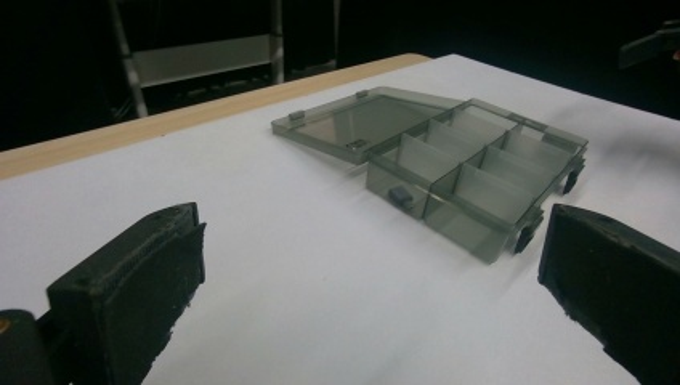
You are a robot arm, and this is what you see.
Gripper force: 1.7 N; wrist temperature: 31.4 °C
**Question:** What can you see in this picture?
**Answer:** A translucent grey plastic case with compartments sits on a white surface, with two dark gripper fingers in the foreground.

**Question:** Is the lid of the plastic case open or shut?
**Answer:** The lid of the plastic case is open.

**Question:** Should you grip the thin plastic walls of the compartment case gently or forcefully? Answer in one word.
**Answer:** Gently

**Question:** Quick one: depth of the point at (167,44), in m?
**Answer:** 1.592

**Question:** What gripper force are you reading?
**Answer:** My gripper force reading is 1.7 N.

